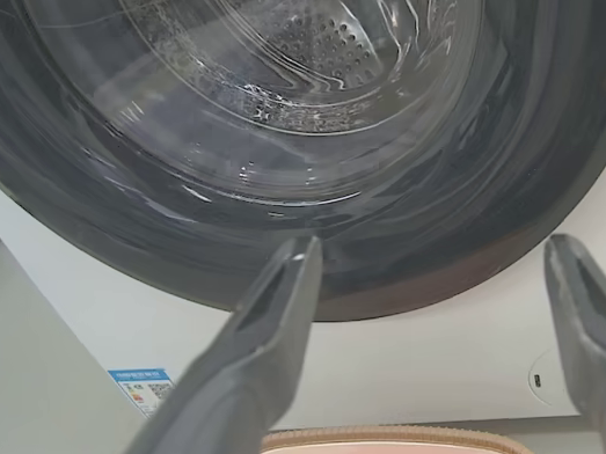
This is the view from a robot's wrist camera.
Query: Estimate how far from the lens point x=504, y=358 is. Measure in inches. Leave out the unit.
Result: 19.4
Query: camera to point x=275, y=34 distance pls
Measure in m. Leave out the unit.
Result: 0.438
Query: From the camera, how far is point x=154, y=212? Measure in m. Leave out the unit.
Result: 0.487
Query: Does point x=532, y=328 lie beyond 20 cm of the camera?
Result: Yes.
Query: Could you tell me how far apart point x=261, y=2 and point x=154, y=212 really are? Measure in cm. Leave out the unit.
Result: 18.1
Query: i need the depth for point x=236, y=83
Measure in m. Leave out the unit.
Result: 0.464
